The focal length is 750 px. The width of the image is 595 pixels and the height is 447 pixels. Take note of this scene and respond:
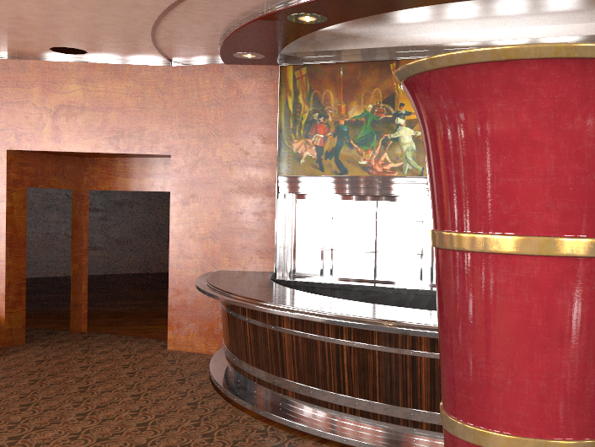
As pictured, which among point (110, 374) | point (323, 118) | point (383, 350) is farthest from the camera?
point (323, 118)

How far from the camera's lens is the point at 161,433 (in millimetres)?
6050

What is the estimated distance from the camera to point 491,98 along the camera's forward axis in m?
0.80

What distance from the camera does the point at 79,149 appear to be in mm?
9474

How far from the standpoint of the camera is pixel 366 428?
5.78 meters

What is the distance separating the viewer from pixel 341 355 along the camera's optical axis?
230 inches

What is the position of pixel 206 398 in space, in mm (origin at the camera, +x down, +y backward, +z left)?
(1667, -7164, 868)

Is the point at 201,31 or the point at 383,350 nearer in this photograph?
the point at 383,350

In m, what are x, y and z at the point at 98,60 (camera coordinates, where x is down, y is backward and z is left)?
(-2.01, -9.45, 2.46)

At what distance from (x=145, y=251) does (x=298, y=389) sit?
14717 mm

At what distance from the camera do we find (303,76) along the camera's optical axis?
29.6ft

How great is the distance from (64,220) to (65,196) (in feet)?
2.00

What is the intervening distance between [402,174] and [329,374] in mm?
3227

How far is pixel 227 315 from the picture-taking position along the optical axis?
7.49m

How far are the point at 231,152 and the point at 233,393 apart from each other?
3291 millimetres

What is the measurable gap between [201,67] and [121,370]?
373 cm

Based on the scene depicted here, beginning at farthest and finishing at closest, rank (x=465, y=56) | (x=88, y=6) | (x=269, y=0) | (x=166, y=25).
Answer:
(x=166, y=25), (x=88, y=6), (x=269, y=0), (x=465, y=56)

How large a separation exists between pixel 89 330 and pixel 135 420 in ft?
16.6

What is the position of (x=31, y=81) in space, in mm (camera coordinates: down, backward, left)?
(-1743, -9444, 3259)

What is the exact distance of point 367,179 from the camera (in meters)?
8.62

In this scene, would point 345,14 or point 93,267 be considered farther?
point 93,267

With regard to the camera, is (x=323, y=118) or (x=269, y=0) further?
(x=323, y=118)

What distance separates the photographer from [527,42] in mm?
7783
